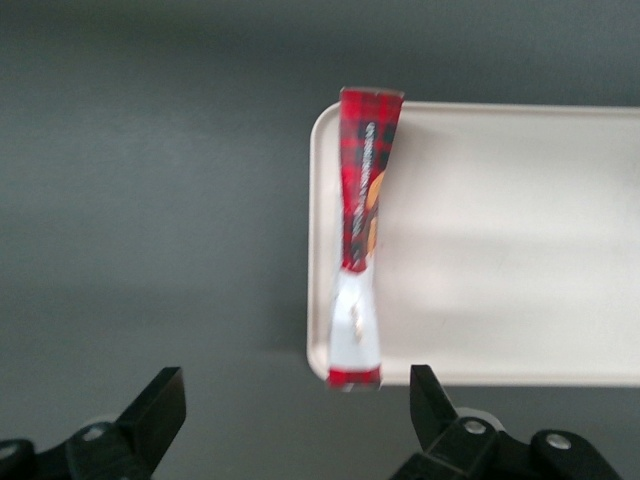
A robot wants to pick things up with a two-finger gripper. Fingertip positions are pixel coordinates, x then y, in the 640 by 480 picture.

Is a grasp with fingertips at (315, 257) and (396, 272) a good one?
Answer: Yes

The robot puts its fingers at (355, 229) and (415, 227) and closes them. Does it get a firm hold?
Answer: No

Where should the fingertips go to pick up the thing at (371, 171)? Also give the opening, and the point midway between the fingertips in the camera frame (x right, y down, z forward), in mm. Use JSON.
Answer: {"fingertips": [[327, 250], [385, 252]], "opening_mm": 54, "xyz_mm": [31, 6, 359]}

